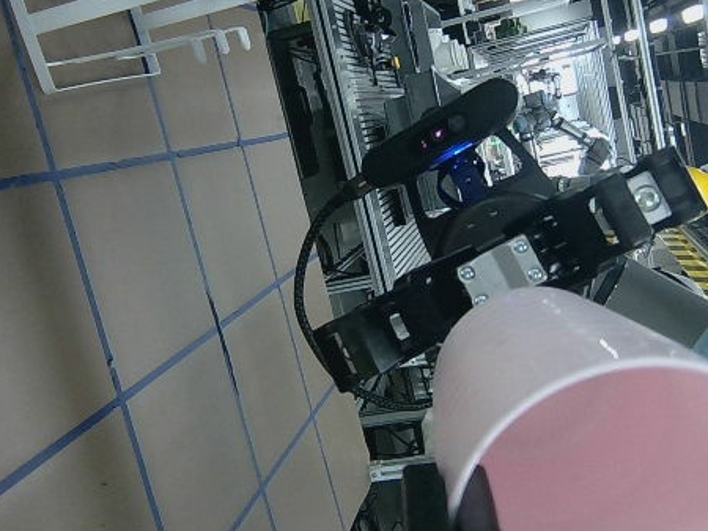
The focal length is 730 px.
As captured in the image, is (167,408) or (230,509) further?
(230,509)

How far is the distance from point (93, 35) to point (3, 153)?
232 mm

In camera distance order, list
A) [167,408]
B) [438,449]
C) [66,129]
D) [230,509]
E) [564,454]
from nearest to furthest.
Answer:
[438,449], [564,454], [66,129], [167,408], [230,509]

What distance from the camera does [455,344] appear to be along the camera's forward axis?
19.9 centimetres

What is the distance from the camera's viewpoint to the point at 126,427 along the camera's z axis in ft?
2.566

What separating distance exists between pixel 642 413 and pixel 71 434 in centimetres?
62.2

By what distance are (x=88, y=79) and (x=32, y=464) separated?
0.418 m

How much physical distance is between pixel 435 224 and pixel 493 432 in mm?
206

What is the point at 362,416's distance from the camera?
63.26 inches

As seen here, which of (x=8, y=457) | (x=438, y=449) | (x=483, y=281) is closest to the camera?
(x=438, y=449)

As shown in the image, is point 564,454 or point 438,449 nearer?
point 438,449

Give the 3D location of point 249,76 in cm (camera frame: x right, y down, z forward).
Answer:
(-18.2, -33.0, 127.6)

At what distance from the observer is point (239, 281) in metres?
1.104

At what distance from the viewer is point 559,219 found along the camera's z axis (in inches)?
11.24

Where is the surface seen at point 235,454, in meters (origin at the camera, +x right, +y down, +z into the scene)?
(-0.159, 0.254, 0.997)

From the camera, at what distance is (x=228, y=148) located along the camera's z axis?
45.23 inches

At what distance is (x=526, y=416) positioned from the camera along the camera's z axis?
0.720ft

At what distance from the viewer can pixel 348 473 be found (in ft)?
4.609

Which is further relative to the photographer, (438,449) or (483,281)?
(483,281)

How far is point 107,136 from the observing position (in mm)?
839

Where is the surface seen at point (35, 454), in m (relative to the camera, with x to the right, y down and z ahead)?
(-0.278, 0.165, 0.654)

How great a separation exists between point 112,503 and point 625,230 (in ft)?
2.080

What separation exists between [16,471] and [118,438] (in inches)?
5.66
